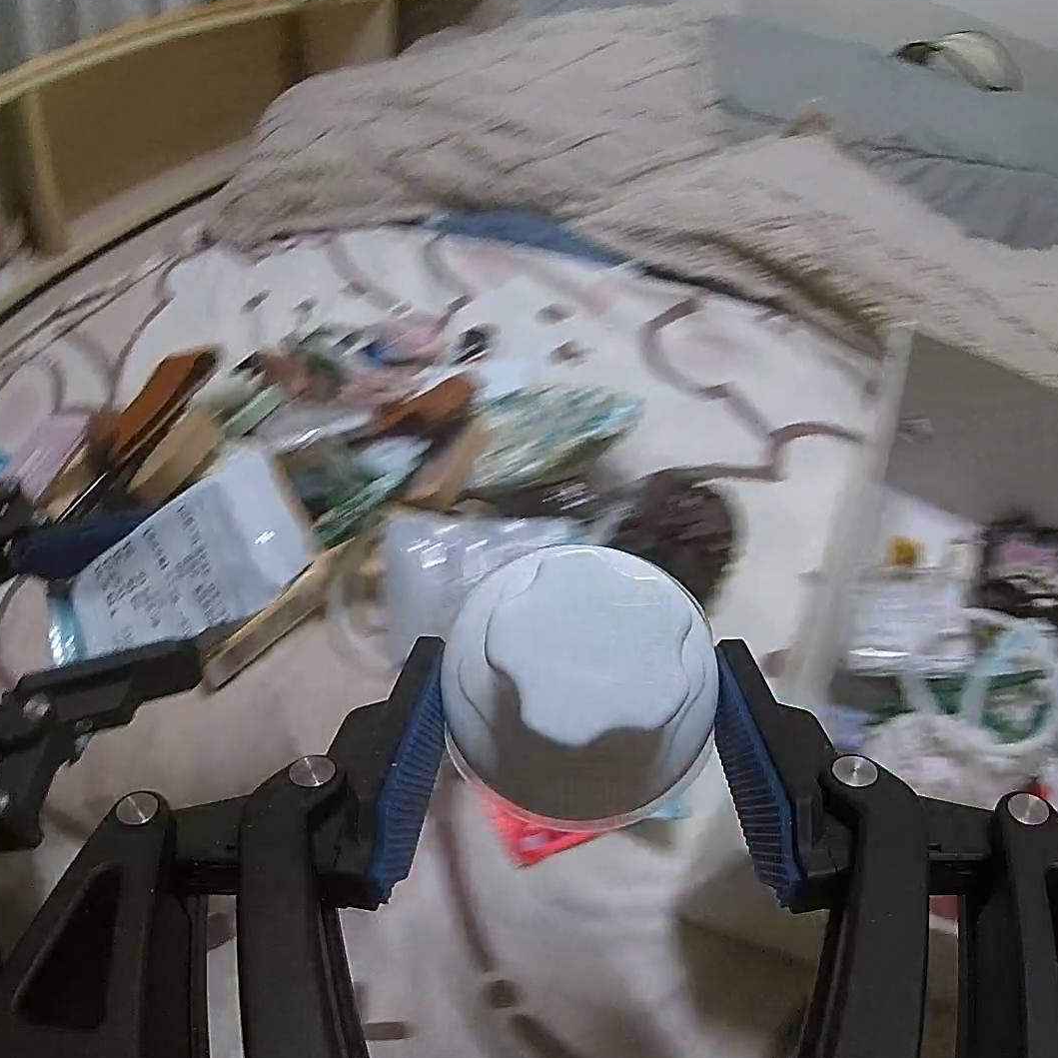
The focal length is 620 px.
Prompt: In OpenGL-style texture coordinates with v = 0 at the bottom of the image, which has the greater v, the white bottle @ (579, 689) or the blurred clutter? Format: JSON
Response: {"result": "the blurred clutter"}

Prompt: Horizontally speaking, is the blurred clutter between the white bottle @ (579, 689) and the left edge of the image? Format: JSON
Response: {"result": "yes"}

Prompt: To centre the printed white sachet @ (187, 560) in the shot, which way should the camera pan, left or right? Format: JSON
Response: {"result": "left"}

Prompt: If I poke the open white box @ (1027, 450) on its right side, will it slide toward the centre of the photo? Format: JSON
Response: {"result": "yes"}

Prompt: Suppose the blurred clutter gets carried past the printed white sachet @ (187, 560) to its far side. Would it go right or left across the image? Format: JSON
Response: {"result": "left"}

Prompt: Ranked by vertical place in the image, with rank 1 nearest the top edge, which of the white bottle @ (579, 689) or the blurred clutter has the lower-numbered rank? Format: JSON
Response: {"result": "the blurred clutter"}

